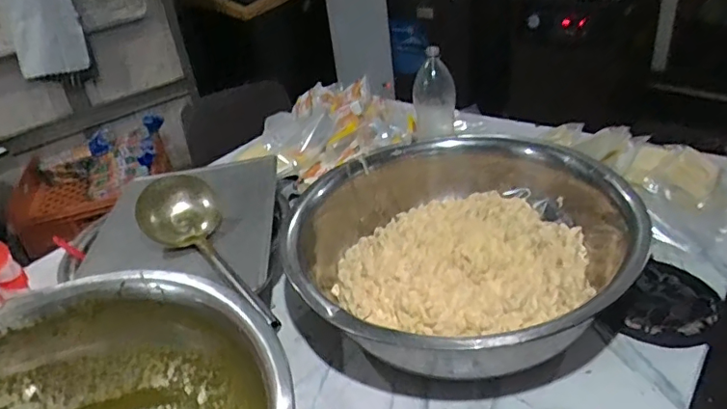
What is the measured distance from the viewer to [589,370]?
0.770m

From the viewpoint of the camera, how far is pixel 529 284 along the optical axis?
816 millimetres

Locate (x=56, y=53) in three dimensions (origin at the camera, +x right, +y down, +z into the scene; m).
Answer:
(-1.285, -0.631, 2.258)

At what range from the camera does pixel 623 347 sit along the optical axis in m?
0.811

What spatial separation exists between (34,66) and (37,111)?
206mm

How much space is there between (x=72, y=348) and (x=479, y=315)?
609mm

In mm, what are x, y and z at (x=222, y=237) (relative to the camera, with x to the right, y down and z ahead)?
(-256, 60, 978)

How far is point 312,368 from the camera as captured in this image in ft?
2.769

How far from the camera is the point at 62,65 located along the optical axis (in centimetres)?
228.4

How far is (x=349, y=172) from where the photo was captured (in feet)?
3.274

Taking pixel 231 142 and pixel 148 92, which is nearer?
pixel 231 142

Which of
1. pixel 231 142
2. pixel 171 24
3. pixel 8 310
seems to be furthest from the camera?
pixel 171 24

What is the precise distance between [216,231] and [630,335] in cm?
70.4

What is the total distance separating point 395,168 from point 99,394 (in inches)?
26.50

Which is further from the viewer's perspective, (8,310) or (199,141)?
(199,141)

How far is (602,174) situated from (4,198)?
227.8cm

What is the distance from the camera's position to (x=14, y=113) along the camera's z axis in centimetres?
235.2

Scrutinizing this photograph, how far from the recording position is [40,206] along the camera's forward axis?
225.3 centimetres

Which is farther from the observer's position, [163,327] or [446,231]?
[446,231]

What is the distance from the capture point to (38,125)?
7.760 feet

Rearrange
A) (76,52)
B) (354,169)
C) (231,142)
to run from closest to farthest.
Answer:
(354,169)
(231,142)
(76,52)

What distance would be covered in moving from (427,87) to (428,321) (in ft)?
1.694

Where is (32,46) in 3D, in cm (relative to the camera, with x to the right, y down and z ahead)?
(-135.8, -64.6, 221.3)
